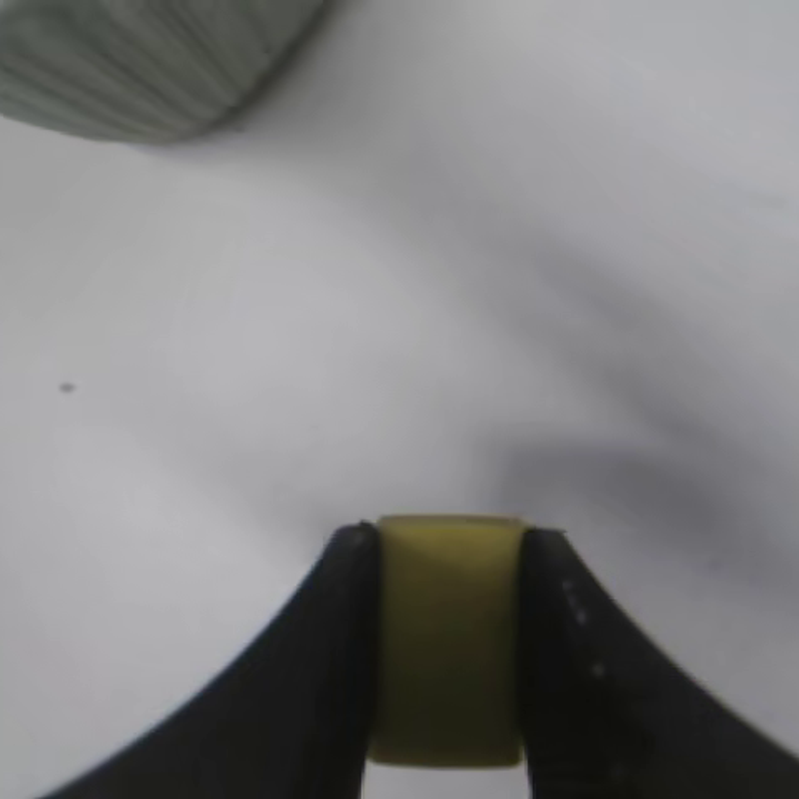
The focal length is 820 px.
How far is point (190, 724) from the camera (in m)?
0.071
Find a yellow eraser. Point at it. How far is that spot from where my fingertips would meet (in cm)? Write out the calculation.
Where the fingertips would meet: pixel (448, 611), depth ~ 12.0 cm
Yellow eraser: pixel (450, 566), depth ~ 11.2 cm
Ahead = object depth - fingertip depth = 11.2 - 12.0 = -0.8 cm
Right of the fingertips ~ 0.0 cm
Down from the fingertips ~ -0.8 cm
Distance = sqrt(ahead**2 + right**2 + down**2) = sqrt((-0.8)**2 + 0.0**2 + (-0.8)**2) = 1.1 cm
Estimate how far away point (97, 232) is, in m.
0.207
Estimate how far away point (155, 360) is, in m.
0.206
